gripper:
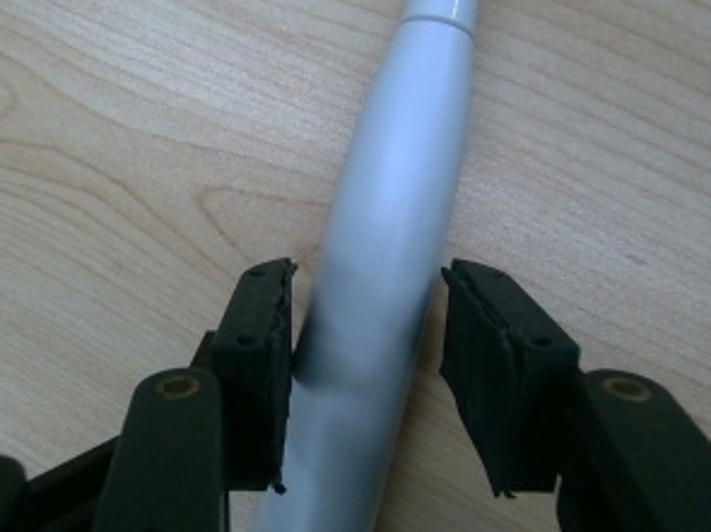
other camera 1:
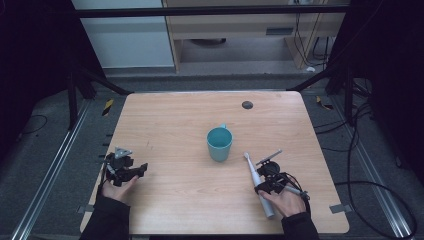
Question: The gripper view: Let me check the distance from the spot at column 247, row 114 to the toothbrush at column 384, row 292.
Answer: About 62 millimeters

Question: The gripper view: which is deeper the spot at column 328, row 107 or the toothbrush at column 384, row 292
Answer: The spot at column 328, row 107

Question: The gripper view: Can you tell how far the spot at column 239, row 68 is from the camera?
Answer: About 122 millimeters

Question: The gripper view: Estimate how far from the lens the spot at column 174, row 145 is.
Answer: About 123 millimeters

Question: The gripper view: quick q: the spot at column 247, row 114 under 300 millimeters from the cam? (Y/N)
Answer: Y

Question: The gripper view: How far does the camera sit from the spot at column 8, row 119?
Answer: About 125 millimeters

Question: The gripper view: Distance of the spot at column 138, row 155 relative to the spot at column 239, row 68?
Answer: About 32 millimeters

